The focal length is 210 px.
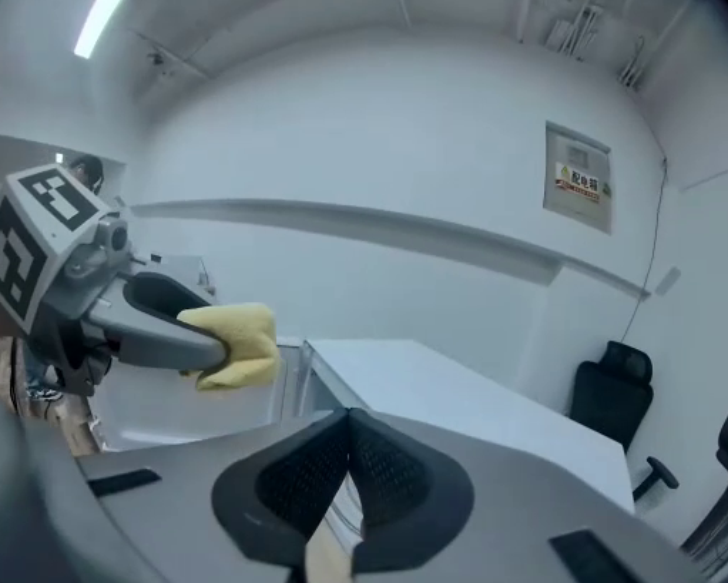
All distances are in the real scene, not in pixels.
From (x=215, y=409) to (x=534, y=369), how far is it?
143.3cm

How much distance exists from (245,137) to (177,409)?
1874 millimetres

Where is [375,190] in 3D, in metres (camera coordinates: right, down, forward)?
(0.066, -0.547, 1.112)

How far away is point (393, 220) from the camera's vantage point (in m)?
1.202

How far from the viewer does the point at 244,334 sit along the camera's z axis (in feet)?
0.464

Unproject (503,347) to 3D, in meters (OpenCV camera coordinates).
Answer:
(0.780, 0.300, 1.074)

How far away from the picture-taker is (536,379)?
1008mm

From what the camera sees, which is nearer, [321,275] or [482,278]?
[482,278]

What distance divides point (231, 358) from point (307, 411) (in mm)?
253

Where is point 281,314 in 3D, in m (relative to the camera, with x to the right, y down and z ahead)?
(-0.577, 0.158, 1.431)

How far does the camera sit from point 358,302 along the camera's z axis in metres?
1.282

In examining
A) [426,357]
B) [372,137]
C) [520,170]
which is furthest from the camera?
[372,137]

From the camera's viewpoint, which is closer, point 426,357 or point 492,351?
point 426,357

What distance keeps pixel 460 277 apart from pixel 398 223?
0.458 m

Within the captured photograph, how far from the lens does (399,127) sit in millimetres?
1054

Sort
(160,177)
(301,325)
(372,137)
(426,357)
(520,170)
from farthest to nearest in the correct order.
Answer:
(160,177) > (301,325) > (372,137) > (520,170) > (426,357)

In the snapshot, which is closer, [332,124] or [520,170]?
[520,170]

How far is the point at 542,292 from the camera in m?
1.004

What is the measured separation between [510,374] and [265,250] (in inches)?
69.38

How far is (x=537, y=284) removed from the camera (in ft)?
3.317

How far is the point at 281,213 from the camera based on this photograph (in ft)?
4.570

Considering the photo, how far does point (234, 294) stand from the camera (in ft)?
5.068

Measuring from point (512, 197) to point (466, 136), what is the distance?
1.321 ft
